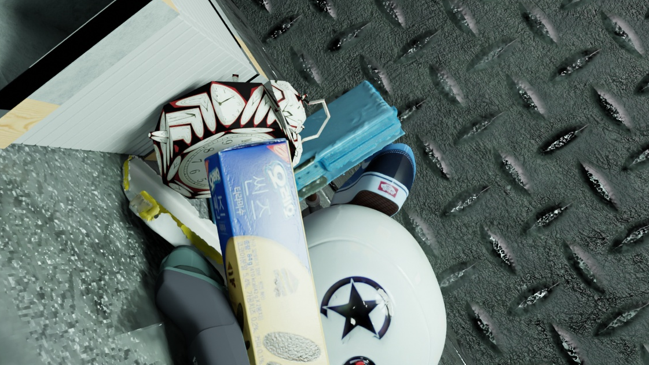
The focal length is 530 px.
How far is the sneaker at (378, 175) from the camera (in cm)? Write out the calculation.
Edge pixels: (405, 144), (349, 204)
Physical size parallel to the image plane ≈ 11.7 cm
Size in the image = √((405 − 349)² + (204 − 144)²) = 82 px
Distance = focal length × physical size ÷ size in the image = 530 × 11.7 ÷ 82 = 75.6 cm
